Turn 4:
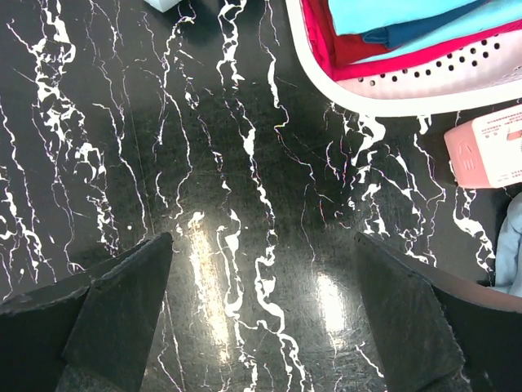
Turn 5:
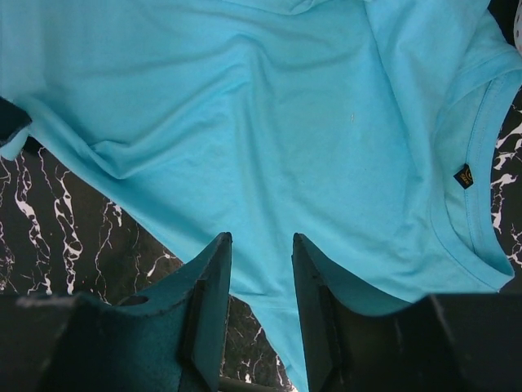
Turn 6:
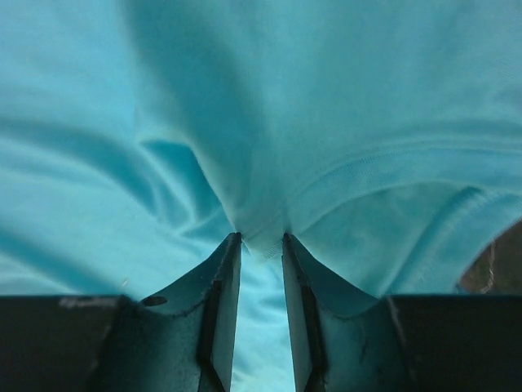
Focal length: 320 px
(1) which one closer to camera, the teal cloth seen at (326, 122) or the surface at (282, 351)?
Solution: the teal cloth seen at (326, 122)
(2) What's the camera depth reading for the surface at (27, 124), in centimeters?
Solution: roughly 16.4 cm
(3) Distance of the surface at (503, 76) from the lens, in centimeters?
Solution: roughly 11.4 cm
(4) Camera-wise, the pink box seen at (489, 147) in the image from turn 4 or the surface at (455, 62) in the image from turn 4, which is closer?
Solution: the pink box seen at (489, 147) in the image from turn 4
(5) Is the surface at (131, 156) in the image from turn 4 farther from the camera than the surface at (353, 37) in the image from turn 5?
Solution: yes
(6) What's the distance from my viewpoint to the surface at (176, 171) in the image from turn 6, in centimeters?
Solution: roughly 15.4 cm
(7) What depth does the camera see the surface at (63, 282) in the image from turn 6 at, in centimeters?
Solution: roughly 23.6 cm
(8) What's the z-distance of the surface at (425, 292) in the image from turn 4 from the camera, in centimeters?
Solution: roughly 8.3 cm
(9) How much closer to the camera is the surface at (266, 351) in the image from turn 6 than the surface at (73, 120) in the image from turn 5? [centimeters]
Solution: 11.3 cm
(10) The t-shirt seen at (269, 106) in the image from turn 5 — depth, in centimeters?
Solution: roughly 31.1 cm
